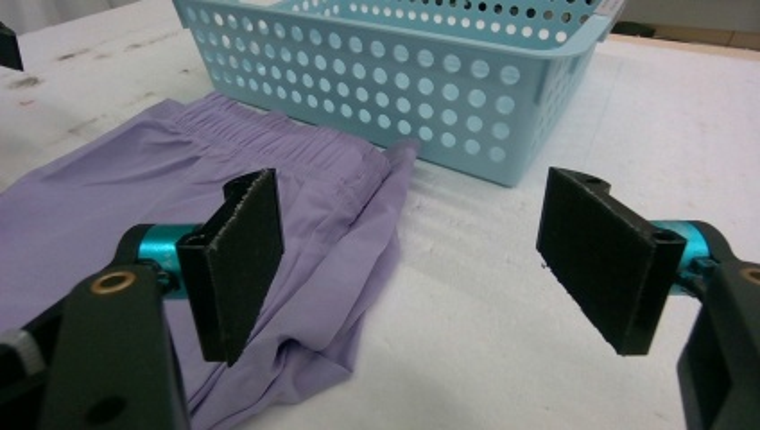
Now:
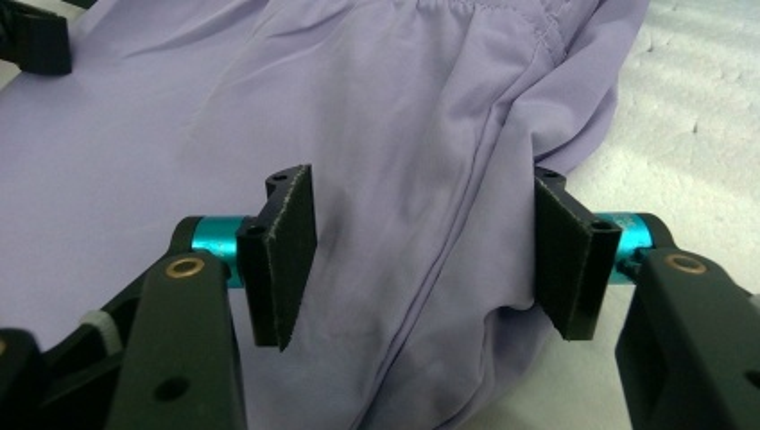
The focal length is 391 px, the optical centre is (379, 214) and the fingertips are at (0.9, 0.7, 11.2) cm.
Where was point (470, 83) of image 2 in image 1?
[296, 217]
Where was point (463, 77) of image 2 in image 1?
[293, 214]
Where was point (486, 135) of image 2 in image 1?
[307, 247]
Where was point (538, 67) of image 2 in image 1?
[340, 211]
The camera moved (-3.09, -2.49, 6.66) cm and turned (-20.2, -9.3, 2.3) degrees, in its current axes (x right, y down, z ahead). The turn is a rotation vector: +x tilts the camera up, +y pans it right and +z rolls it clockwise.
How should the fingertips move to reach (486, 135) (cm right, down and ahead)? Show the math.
Match in image 1: (307, 247)
Lens distortion: small
Without the rotation = (307, 247) rotated by (20.2, 9.3, -2.3) degrees = (369, 108)
Parallax in x = 369 - 486 = -117 px
Pixels from centre = 369 - 379 = -10 px
Depth = (focal length × move right - pixels from centre × move ahead) / parallax = (391 × (-3.09) - (-10) × 6.66) / (-117) = (-1208.19 - (-66.6)) / (-117) = -1141.59 / (-117) = 9.8 cm
Right of the camera = (x - centre x) × depth / focal length = (486 - 379) × 9.8 / 391 = 2.7 cm
Down from the camera = (y - centre y) × depth / focal length = (135 - 214) × 9.8 / 391 = -2.0 cm
Offset = (right, down, depth) - fingertips = (2.7, -2.0, 9.8) - (0.9, 0.7, 11.2) = (1.8, -2.7, -1.4) cm
Would closing now pinch that exact spot? no
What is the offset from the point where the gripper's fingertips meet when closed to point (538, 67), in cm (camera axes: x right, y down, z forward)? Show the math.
Match in image 1: (340, 211)
Lens distortion: small
Without the rotation = (340, 211) rotated by (20.2, 9.3, -2.3) degrees = (401, 67)
Parallax in x = 401 - 538 = -137 px
Pixels from centre = 401 - 379 = 22 px
Depth = (focal length × move right - pixels from centre × move ahead) / parallax = (391 × (-3.09) - 22 × 6.66) / (-137) = (-1208.19 - 146.52) / (-137) = -1354.71 / (-137) = 9.9 cm
Right of the camera = (x - centre x) × depth / focal length = (538 - 379) × 9.9 / 391 = 4.0 cm
Down from the camera = (y - centre y) × depth / focal length = (67 - 214) × 9.9 / 391 = -3.7 cm
Offset = (right, down, depth) - fingertips = (4.0, -3.7, 9.9) - (0.9, 0.7, 11.2) = (3.1, -4.4, -1.3) cm
Would closing now pinch that exact spot? no
